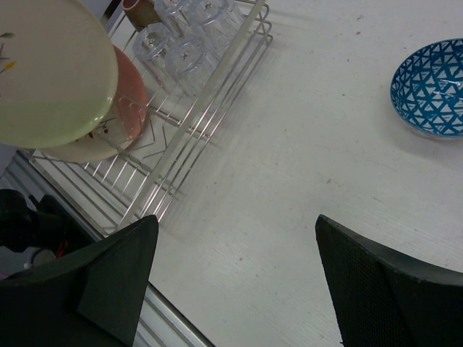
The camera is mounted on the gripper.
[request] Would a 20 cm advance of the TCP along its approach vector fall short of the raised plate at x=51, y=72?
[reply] yes
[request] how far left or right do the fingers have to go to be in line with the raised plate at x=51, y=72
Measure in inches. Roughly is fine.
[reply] About 10 in left.
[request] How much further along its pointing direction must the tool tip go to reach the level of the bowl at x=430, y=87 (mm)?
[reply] 221 mm along the approach axis.
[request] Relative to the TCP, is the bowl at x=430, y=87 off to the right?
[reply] yes
